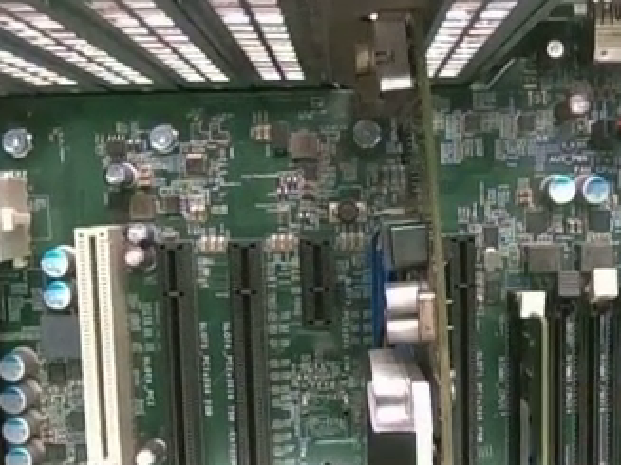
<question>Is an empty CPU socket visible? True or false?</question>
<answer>false</answer>
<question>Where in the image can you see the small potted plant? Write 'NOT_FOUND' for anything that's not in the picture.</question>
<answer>NOT_FOUND</answer>
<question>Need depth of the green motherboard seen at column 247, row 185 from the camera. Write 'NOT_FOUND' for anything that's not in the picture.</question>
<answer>approx. 9 inches</answer>
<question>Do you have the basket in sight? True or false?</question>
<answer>false</answer>
